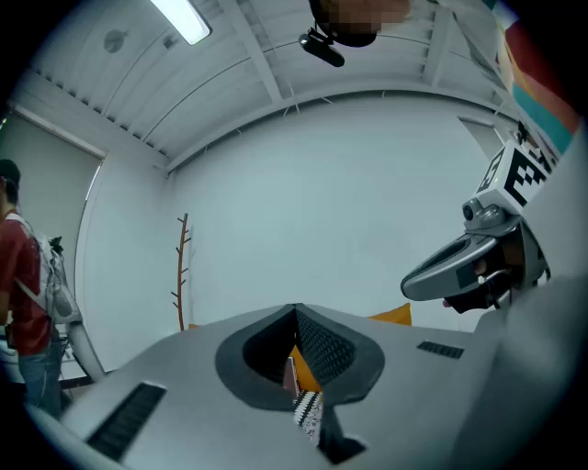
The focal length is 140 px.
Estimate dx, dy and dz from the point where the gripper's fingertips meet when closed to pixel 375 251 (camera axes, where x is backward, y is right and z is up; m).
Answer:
(-0.707, 0.513, -0.052)

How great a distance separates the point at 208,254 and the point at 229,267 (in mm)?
297

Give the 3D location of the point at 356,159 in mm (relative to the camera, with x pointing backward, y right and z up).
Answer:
(-978, 494, 614)

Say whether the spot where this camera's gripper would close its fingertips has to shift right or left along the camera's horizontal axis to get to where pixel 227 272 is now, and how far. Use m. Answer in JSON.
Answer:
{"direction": "left", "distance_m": 0.579}

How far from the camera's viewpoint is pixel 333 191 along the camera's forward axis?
979mm

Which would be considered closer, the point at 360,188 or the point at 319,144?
the point at 360,188

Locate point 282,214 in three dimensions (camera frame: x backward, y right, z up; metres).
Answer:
(-1.057, -0.091, 0.164)

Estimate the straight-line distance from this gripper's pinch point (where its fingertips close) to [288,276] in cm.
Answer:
87.7

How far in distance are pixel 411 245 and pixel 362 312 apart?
542 mm

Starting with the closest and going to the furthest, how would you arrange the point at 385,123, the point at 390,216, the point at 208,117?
the point at 390,216, the point at 385,123, the point at 208,117

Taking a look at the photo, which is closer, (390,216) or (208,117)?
(390,216)

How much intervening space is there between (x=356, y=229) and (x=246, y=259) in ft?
2.776

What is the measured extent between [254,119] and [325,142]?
3.537 feet

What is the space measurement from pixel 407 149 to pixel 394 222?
70.5cm

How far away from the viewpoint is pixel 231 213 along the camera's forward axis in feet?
3.928

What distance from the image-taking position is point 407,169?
2.759 ft

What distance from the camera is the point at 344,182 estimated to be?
38.05 inches

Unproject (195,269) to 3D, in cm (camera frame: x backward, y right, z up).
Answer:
(-120.8, -99.9, -34.2)

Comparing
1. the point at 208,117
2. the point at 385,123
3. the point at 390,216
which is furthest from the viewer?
the point at 208,117

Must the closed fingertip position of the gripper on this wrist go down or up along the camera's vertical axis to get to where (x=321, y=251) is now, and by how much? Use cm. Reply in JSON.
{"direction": "down", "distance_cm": 5.7}

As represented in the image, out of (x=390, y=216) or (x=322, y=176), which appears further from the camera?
(x=322, y=176)

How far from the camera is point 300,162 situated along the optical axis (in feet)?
3.634

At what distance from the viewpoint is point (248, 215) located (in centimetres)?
114.3

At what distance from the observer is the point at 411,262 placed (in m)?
0.735

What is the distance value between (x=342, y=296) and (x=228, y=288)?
2.952 feet

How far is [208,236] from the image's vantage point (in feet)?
4.038

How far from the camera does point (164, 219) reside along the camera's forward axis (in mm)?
1503
